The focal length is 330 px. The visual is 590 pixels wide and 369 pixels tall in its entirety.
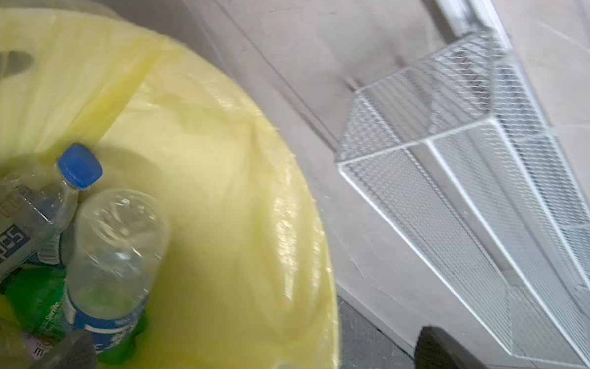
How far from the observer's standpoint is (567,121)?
14.54 inches

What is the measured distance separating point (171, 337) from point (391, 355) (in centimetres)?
65.7

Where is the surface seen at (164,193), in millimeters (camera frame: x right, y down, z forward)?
(-123, 7, 299)

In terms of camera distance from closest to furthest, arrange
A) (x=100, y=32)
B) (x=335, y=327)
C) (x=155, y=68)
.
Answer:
(x=100, y=32), (x=155, y=68), (x=335, y=327)

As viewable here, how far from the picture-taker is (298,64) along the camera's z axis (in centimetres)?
37.7

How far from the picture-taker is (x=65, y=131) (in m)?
0.230

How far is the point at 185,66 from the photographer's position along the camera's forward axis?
0.195 meters

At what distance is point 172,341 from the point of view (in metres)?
0.313

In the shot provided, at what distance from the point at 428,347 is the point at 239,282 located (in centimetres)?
20.8

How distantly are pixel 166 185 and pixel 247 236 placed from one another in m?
0.087

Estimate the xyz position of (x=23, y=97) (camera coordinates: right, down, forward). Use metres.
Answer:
(-0.160, -0.048, 0.176)

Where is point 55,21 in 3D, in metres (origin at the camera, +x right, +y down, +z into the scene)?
(-0.112, -0.071, 0.139)

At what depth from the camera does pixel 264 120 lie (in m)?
0.230

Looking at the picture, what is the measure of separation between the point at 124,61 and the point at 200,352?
0.746 feet

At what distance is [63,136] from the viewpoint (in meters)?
0.234

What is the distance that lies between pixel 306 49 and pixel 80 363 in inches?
13.34

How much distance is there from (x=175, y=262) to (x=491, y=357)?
0.851 m

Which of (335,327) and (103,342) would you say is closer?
(335,327)

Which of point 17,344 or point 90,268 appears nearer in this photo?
point 90,268

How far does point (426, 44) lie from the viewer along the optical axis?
0.336m

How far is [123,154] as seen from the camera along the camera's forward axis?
268mm

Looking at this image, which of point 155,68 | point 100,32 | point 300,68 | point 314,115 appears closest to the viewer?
point 100,32

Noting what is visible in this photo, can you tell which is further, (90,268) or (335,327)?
(90,268)
